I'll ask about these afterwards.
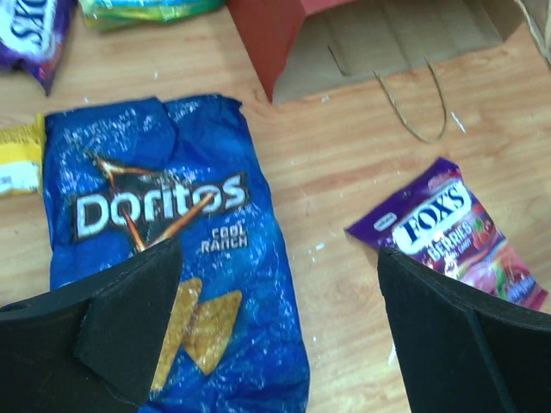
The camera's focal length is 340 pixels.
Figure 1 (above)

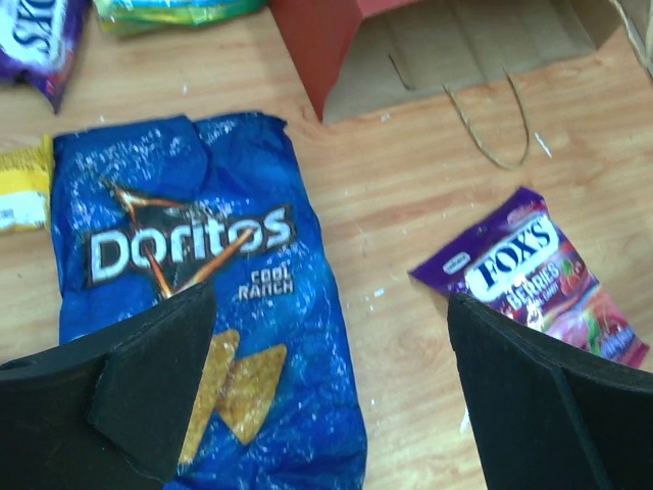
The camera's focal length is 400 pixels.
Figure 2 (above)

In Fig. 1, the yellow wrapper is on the left.
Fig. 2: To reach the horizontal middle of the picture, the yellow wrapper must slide right.
